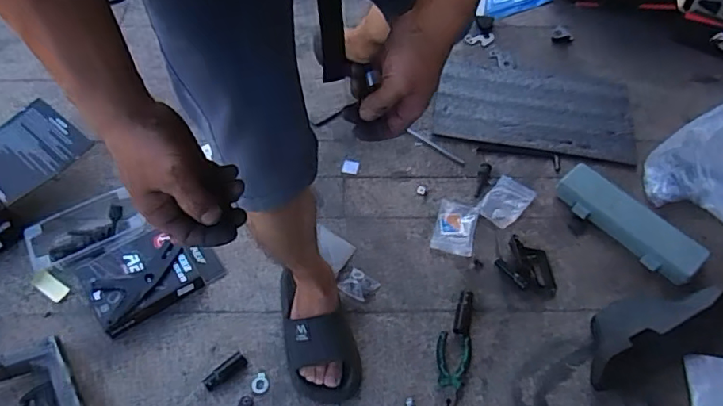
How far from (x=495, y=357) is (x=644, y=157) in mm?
542

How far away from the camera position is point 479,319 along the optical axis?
3.094 ft

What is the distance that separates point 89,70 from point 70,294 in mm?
696

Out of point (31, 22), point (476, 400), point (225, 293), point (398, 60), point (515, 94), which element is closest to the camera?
point (31, 22)

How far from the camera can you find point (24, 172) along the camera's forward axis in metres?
1.011

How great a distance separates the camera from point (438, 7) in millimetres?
466

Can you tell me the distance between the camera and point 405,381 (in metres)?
0.885

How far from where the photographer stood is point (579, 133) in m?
1.174

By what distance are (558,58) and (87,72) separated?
1191 mm

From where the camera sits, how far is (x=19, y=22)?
0.385 metres

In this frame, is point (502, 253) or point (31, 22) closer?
point (31, 22)

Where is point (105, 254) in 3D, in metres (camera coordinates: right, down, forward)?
(-0.466, 0.094, 0.987)

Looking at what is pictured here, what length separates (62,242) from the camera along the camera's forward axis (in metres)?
0.993

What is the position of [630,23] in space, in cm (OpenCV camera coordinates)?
(66.9, -44.7, 135.1)

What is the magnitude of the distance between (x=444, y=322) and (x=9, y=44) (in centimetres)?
121.0

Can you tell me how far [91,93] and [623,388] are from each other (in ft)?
2.880

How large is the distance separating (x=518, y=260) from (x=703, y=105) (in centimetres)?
62.8

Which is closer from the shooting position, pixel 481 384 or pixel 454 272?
pixel 481 384

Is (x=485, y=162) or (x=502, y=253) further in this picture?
(x=485, y=162)

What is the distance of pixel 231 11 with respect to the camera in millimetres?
537

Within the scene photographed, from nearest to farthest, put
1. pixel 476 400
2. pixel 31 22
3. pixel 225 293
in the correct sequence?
pixel 31 22, pixel 476 400, pixel 225 293

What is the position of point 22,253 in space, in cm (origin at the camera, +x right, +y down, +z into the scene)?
(-62.4, 9.3, 100.0)

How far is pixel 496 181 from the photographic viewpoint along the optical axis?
1.106 metres
